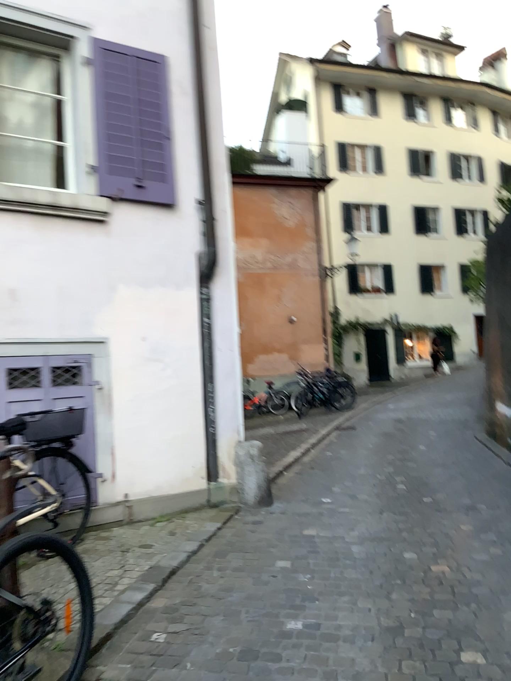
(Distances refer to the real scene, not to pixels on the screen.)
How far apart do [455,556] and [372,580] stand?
0.66 m

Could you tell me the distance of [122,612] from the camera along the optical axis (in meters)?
2.89

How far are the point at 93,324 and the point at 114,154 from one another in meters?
1.42

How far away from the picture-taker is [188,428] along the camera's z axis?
4.82 m

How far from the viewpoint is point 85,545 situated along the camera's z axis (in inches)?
149

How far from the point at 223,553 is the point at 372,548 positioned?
96cm

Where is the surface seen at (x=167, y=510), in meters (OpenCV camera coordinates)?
(-0.69, 1.41, 4.50)

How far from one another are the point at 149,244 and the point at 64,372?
1288 mm

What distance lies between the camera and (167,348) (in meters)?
4.78

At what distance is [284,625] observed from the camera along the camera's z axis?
2713 mm

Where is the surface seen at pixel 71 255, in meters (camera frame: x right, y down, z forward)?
(-1.42, -0.60, 4.41)

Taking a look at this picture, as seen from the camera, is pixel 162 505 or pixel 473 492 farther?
pixel 473 492

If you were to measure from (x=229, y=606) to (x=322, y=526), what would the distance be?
135 centimetres

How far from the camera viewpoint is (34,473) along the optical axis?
3811 millimetres

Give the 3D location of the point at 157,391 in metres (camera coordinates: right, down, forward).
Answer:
(-0.80, 0.48, 4.68)

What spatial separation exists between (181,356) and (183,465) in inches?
36.0

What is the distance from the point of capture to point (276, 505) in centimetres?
468

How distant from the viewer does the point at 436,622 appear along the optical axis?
269 centimetres

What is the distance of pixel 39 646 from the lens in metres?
2.40
